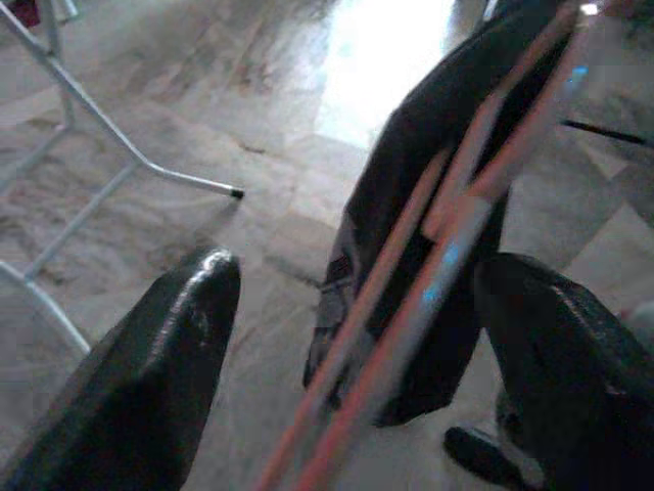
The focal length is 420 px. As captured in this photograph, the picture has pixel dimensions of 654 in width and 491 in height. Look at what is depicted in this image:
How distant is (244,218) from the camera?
38.88 inches

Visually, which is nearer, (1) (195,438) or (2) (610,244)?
(1) (195,438)

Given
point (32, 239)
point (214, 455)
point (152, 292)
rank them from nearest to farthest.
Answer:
point (152, 292)
point (214, 455)
point (32, 239)

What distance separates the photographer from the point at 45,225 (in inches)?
37.89

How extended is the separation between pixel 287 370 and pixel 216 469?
0.204 metres

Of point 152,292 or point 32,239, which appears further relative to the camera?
point 32,239

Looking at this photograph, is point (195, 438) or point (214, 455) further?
point (214, 455)

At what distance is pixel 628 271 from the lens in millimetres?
927

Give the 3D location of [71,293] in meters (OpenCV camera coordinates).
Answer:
(-0.554, 0.103, 0.877)

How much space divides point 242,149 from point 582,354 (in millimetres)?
1123

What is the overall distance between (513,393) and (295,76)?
4.456 ft

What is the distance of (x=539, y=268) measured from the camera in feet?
0.272

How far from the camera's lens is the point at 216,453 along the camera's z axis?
0.721 metres

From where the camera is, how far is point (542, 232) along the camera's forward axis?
3.217 ft

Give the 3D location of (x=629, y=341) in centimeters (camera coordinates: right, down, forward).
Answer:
(4.6, 1.5, 6.3)

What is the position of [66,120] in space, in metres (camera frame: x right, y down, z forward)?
(-0.600, -0.282, 0.933)

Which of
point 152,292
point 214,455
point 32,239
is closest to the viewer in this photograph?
point 152,292

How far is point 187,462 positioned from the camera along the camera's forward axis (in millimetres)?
72

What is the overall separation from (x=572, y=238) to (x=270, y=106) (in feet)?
2.891

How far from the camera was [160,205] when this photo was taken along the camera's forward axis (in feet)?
3.287

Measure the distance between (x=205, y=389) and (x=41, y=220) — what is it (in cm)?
111.3

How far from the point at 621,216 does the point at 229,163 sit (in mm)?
996

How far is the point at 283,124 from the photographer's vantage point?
117.7cm
